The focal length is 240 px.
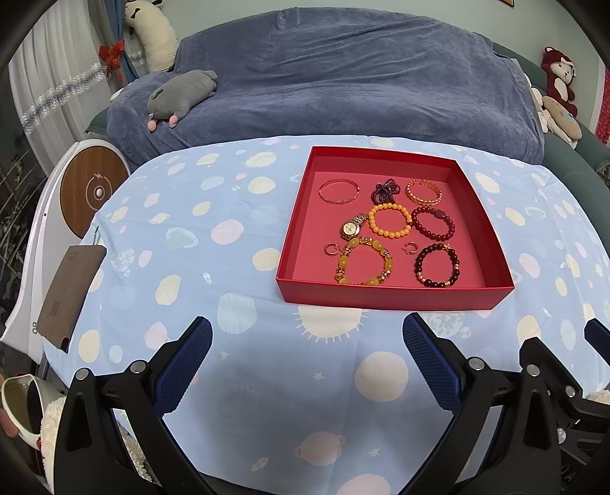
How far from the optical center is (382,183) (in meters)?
0.351

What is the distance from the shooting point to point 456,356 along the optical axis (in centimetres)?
6.6

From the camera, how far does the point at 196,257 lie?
0.289 metres

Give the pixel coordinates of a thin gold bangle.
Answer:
(338, 191)

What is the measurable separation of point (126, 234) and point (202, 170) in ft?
0.663

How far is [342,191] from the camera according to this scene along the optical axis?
13.58 inches

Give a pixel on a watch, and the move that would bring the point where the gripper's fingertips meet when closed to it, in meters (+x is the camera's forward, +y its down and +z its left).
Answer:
(352,227), offset (0.152, -0.060, -0.057)

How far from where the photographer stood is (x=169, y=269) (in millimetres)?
279

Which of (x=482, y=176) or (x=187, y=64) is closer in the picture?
(x=482, y=176)

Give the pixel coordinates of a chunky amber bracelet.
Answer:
[364,265]

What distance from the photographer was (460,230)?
0.277 metres

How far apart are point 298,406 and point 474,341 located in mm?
187

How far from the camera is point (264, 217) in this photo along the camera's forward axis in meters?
0.324

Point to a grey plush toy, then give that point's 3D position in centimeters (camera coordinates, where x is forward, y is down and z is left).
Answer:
[183, 95], at (83.8, -72.8, 58.3)

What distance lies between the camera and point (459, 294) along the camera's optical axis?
18.4cm

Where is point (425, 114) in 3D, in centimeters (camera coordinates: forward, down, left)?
(73.7, -53.2, -47.8)

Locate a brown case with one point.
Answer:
(73,293)

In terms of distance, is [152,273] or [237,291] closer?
[237,291]

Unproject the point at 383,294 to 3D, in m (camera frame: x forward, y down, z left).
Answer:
(0.199, 0.042, -0.070)

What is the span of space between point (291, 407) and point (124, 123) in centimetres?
132.2

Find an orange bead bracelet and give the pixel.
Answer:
(390, 221)

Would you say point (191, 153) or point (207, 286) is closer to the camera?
point (207, 286)

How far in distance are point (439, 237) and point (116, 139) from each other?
136.6 cm
